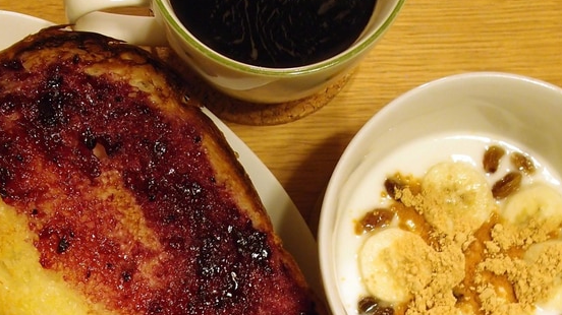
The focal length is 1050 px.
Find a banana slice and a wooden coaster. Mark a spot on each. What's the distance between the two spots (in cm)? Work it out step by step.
Banana slice: pixel (395, 264), depth: about 39.6 cm
Wooden coaster: pixel (242, 107), depth: about 42.4 cm
Difference across the image: about 8.5 cm
Depth difference = 42.4 - 39.6 = 2.8 cm
Straight-line distance = sqrt(difference across the image^2 + depth difference^2) = sqrt(8.5^2 + 2.8^2) = 8.9 cm
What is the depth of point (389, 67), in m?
0.44
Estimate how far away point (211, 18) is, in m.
0.37
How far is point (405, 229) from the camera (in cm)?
40.6
